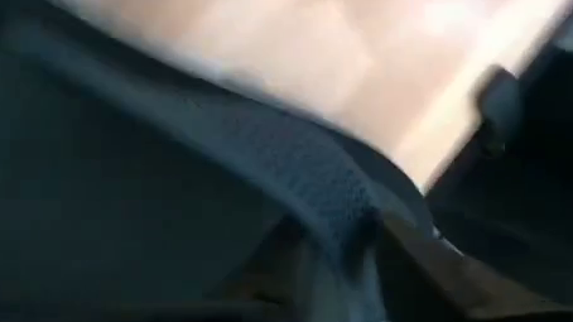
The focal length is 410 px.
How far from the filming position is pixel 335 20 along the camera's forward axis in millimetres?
151

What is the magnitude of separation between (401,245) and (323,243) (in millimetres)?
20

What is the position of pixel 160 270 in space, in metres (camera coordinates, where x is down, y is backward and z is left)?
(0.040, -0.153, 0.046)

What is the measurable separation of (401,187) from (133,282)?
113mm

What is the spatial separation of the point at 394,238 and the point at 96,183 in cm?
9.3

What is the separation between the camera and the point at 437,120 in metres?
0.207

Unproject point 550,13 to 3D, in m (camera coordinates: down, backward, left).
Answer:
(-0.085, -0.223, -0.152)

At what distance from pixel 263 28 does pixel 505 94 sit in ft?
0.511

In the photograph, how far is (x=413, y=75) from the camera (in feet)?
0.608

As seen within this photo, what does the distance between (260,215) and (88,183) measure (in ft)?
0.210

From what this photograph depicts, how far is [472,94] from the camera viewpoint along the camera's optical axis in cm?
21.4

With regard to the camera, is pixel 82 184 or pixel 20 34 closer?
pixel 20 34

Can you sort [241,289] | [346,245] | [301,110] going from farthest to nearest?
[301,110] → [346,245] → [241,289]

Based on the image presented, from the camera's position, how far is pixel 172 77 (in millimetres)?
129

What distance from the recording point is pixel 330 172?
102 mm

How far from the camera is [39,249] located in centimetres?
13.0

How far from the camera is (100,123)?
0.404 ft

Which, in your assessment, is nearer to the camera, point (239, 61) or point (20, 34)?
point (20, 34)

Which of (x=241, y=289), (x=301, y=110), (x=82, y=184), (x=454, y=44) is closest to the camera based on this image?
(x=241, y=289)

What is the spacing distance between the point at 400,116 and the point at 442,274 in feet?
0.437

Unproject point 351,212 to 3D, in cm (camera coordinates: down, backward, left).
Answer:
(1.3, -10.1, -1.6)

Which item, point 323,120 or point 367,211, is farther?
point 323,120

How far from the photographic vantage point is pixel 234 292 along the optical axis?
0.063 m
